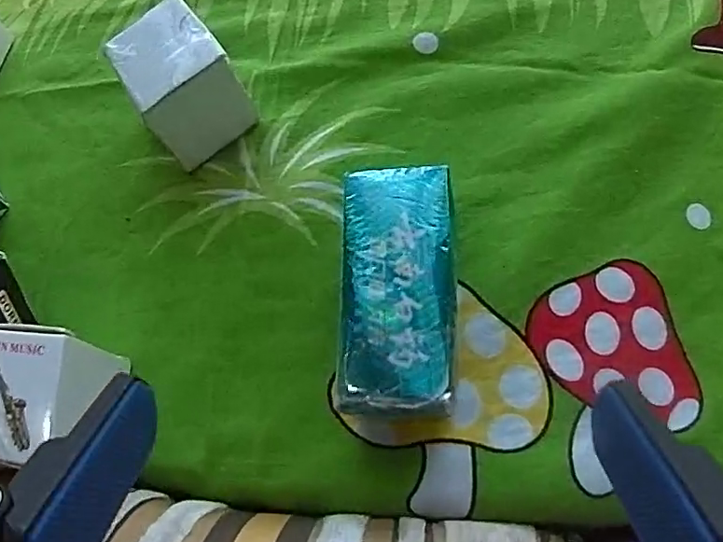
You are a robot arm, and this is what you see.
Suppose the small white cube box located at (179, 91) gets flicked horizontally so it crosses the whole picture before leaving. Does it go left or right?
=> right
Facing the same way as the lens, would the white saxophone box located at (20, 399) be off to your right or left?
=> left
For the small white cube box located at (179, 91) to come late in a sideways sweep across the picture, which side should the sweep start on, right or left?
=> right
